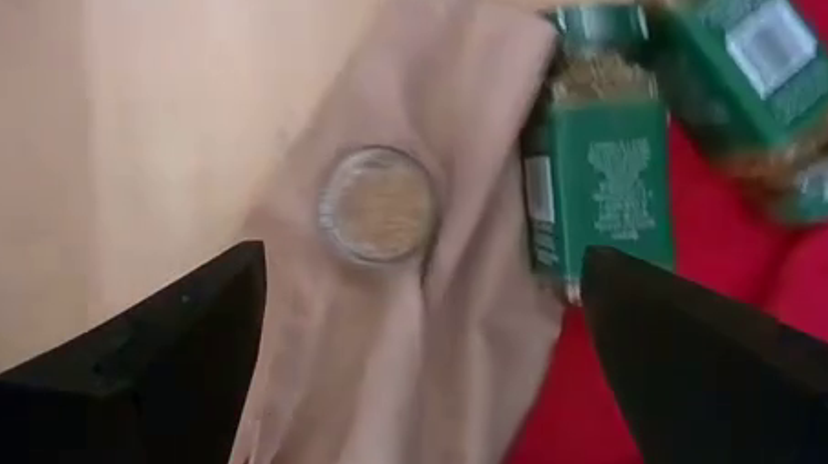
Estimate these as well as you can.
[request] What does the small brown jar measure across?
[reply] Best guess: 44 mm.
